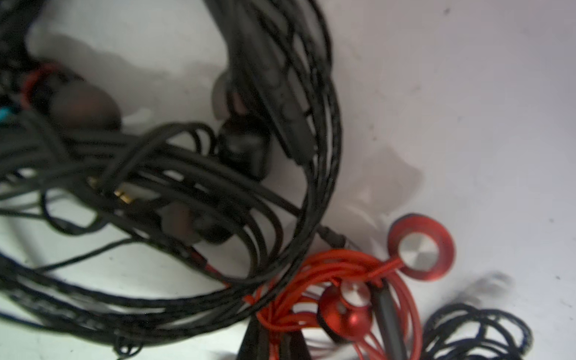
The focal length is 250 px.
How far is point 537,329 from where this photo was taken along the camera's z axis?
99 mm

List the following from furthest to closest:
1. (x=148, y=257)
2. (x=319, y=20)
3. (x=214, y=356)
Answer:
(x=214, y=356) → (x=148, y=257) → (x=319, y=20)

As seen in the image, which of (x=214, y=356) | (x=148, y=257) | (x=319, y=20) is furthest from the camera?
(x=214, y=356)

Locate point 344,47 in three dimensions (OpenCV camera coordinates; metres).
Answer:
(0.012, -0.026, 0.052)

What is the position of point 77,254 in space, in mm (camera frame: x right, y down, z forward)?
(-61, 20, 69)

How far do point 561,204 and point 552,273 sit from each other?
2.7cm

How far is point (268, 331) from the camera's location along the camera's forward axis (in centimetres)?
8.1

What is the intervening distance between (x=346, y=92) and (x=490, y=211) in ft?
0.177

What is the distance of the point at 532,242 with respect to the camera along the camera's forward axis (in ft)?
0.260

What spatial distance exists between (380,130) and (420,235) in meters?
0.034

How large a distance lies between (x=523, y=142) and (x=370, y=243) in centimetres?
4.4

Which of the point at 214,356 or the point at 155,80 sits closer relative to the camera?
the point at 155,80

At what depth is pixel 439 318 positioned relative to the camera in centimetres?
9.2

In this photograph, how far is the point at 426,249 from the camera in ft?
0.251

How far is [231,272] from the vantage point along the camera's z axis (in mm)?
76

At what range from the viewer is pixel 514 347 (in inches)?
3.53

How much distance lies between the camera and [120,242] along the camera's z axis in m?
0.066

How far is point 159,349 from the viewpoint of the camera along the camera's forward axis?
91mm

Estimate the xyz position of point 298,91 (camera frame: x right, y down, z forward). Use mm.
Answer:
(2, -18, 55)

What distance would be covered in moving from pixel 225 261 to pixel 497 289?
91 millimetres

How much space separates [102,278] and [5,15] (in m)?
0.065

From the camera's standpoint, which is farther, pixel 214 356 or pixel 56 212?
pixel 214 356

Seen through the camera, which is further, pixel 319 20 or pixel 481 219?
pixel 481 219
